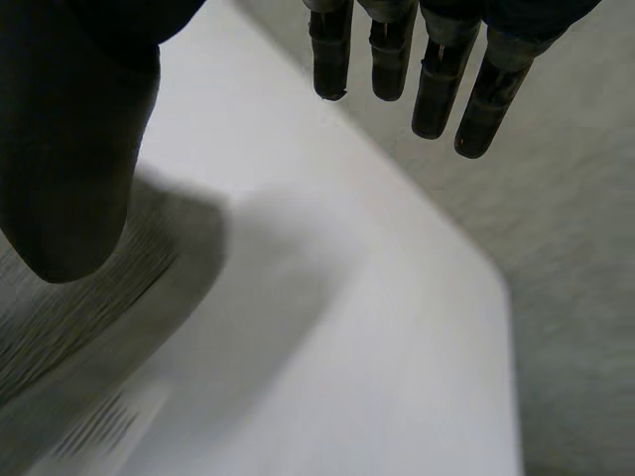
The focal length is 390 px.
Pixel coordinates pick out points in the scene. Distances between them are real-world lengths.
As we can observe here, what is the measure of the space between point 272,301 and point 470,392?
19.4cm

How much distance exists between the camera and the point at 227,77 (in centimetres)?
39.9

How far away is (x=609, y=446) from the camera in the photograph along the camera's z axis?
59.8cm

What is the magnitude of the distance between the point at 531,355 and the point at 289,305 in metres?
0.515

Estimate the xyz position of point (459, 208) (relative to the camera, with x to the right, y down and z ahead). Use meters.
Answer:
(0.204, -0.036, 0.546)

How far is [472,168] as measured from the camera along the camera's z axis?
519 millimetres

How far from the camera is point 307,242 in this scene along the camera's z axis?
11.56 inches

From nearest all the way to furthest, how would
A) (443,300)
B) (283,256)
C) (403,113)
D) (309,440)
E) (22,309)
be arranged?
1. (22,309)
2. (309,440)
3. (283,256)
4. (443,300)
5. (403,113)

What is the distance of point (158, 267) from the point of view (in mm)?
199

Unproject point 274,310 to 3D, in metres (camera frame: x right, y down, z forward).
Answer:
(-0.023, 0.045, 0.229)

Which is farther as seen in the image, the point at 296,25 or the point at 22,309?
the point at 296,25

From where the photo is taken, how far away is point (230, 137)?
1.060ft

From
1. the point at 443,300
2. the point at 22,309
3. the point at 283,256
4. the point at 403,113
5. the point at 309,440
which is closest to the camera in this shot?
the point at 22,309

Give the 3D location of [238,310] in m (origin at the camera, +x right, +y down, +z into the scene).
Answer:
(-0.041, 0.042, 0.214)

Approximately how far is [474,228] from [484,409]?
0.291 meters

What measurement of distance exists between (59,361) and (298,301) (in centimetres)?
13.2

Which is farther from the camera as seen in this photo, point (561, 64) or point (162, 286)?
point (561, 64)

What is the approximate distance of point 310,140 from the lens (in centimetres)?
42.1

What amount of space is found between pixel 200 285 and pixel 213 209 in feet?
0.200

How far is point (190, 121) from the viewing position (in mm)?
303

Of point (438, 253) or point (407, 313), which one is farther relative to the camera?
point (438, 253)

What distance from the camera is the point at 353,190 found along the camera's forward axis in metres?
0.405

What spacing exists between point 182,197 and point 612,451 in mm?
742
